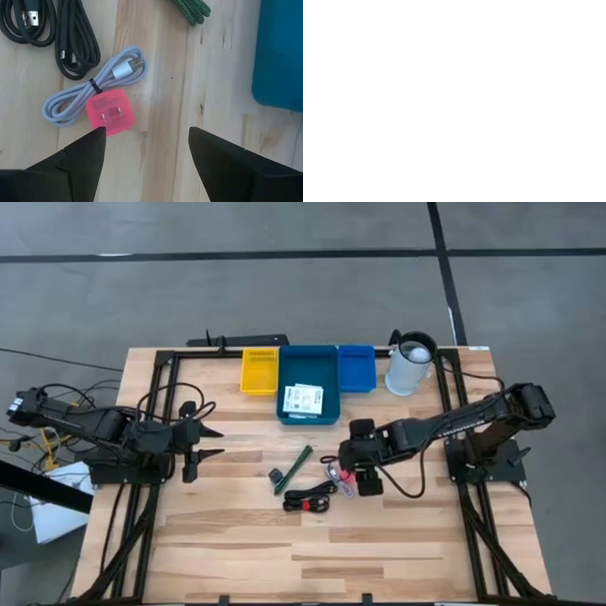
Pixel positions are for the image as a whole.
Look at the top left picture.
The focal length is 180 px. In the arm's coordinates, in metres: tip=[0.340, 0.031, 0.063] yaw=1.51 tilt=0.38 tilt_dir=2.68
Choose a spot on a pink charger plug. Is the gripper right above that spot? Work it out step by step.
Pink charger plug: pixel (109, 114)
Going straight down, the gripper lands at: (136, 124)
Gap right in the picture ≈ -0.023 m
Gap up in the picture ≈ 0.009 m
Picture right, in the arm's axes = (cos(yaw), sin(yaw)) = (cos(1.51), sin(1.51)) = (0.061, 0.998)
Picture up, in the arm's axes = (-sin(yaw), cos(yaw)) = (-0.998, 0.061)
Move = gap right × picture right + gap up × picture up = -0.023 × (0.061, 0.998) + 0.009 × (-0.998, 0.061) = (-0.010, -0.022) m
Target = tip + move = (0.340, 0.031) + (-0.010, -0.022) = (0.330, 0.009) m
Distance to move = √((-0.010)² + (-0.022)²) = 0.024 m
Lined up (within 0.02 m)? 0.024 ≥ 0.02, so no
